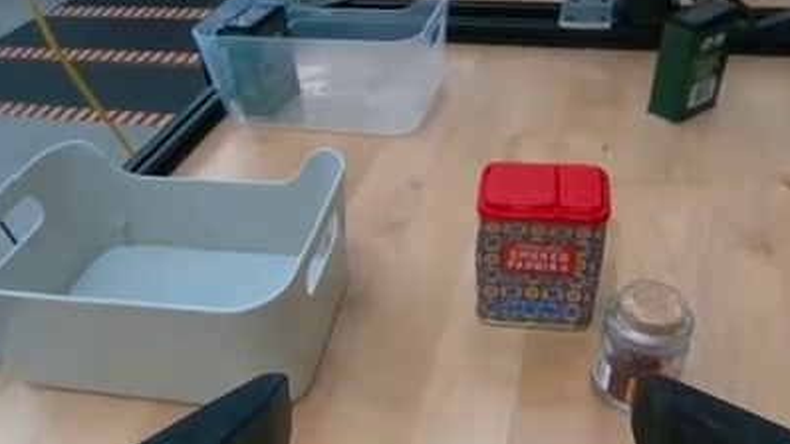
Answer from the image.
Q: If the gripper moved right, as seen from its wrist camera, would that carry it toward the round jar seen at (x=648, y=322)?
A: yes
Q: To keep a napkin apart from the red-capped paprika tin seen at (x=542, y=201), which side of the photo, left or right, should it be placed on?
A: left
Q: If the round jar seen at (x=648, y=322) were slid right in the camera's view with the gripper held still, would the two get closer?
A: no
